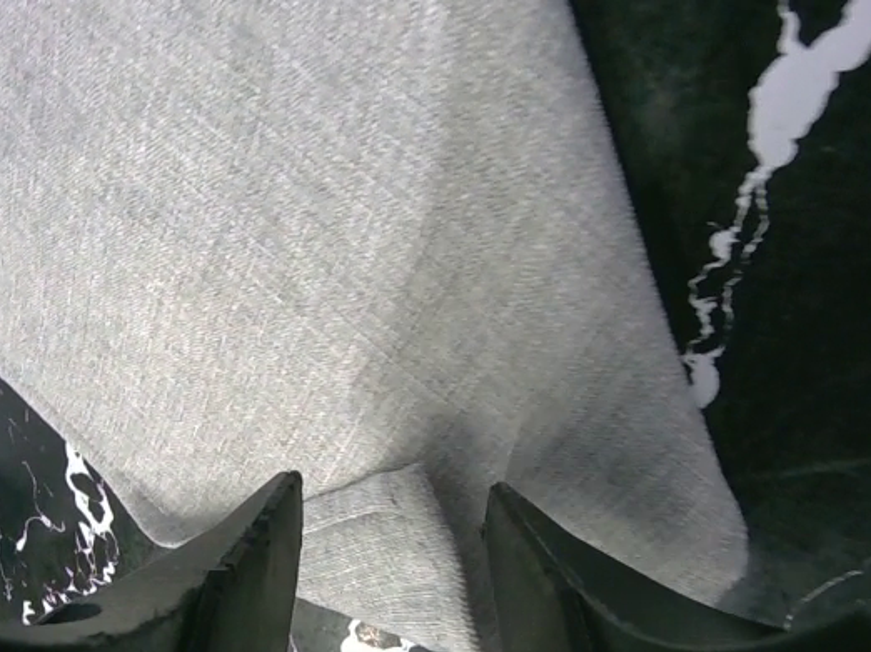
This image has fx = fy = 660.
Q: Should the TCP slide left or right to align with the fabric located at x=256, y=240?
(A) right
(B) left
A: (B) left
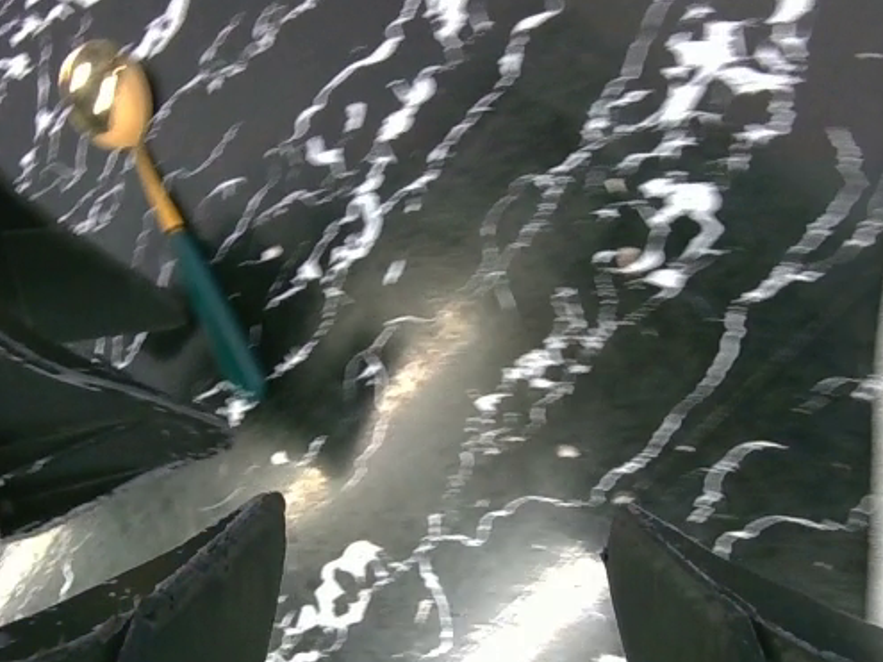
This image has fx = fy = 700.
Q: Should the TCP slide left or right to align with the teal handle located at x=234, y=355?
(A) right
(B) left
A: (B) left
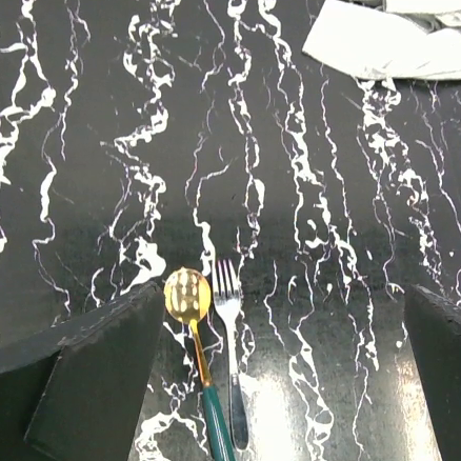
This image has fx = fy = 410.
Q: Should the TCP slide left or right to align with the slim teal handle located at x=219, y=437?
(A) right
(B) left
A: (B) left
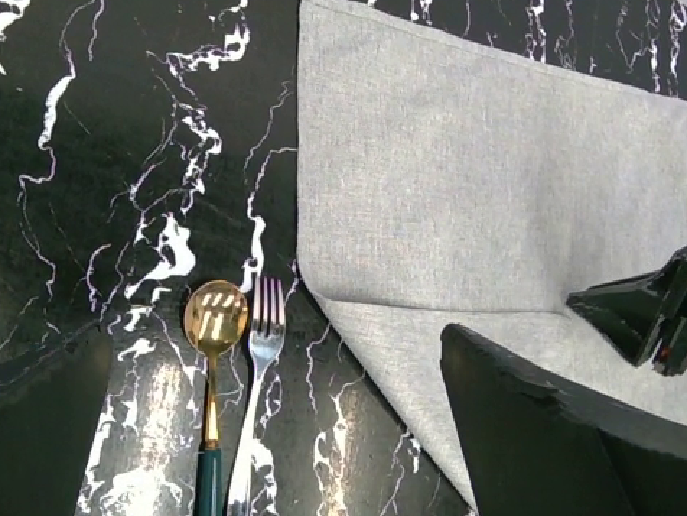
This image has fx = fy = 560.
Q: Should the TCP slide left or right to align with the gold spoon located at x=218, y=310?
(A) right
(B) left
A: (B) left
